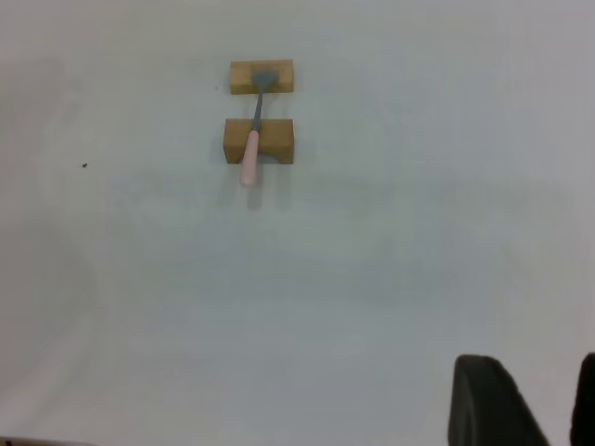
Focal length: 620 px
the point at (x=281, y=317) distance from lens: 48.8 cm
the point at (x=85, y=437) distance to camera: 44.4 cm
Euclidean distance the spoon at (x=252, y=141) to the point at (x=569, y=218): 27.7 cm
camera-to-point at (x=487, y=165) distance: 55.8 cm
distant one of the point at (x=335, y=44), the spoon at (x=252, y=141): The point at (x=335, y=44)
